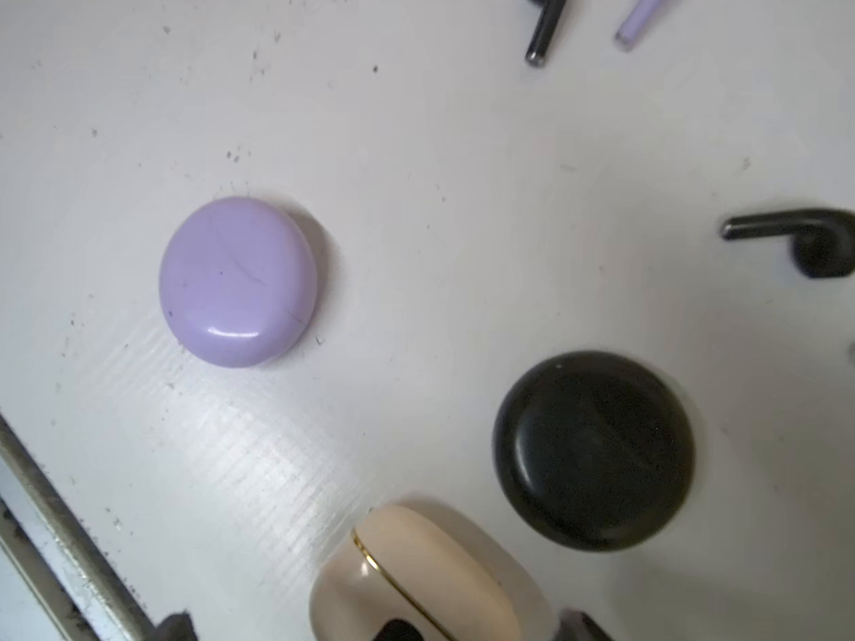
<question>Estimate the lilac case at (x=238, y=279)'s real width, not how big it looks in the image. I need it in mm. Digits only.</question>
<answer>48</answer>
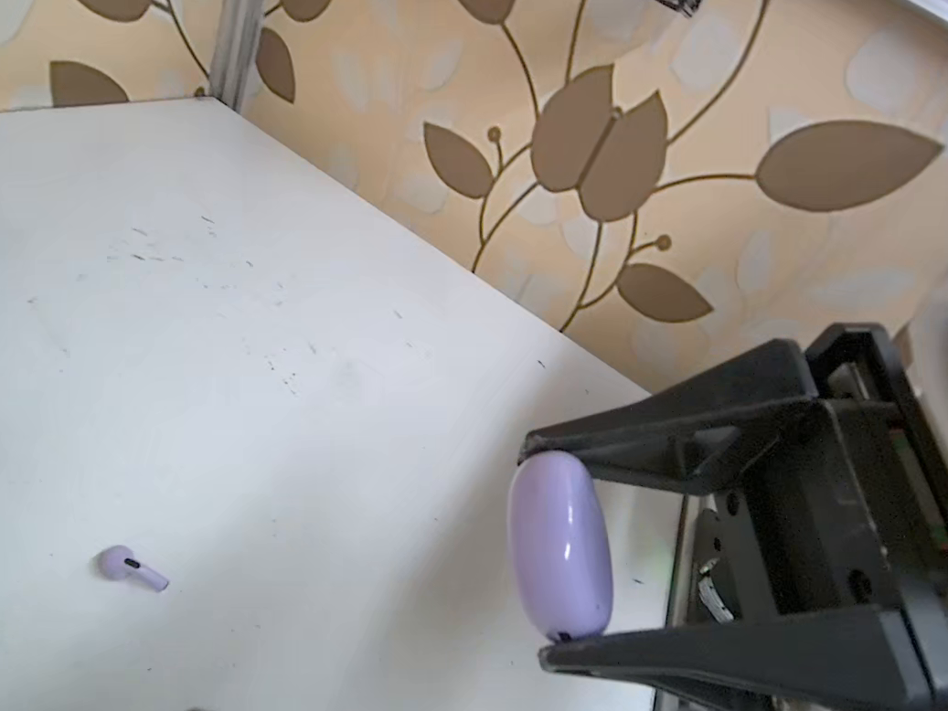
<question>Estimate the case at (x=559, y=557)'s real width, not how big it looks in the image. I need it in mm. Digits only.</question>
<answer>26</answer>
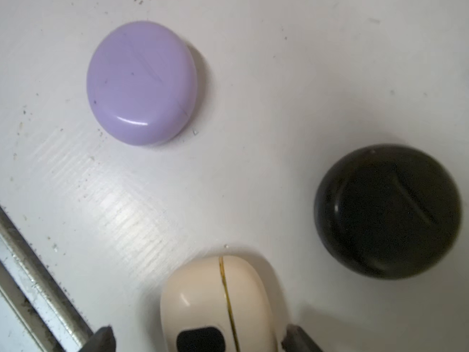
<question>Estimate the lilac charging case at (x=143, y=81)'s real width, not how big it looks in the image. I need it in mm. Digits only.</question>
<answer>47</answer>
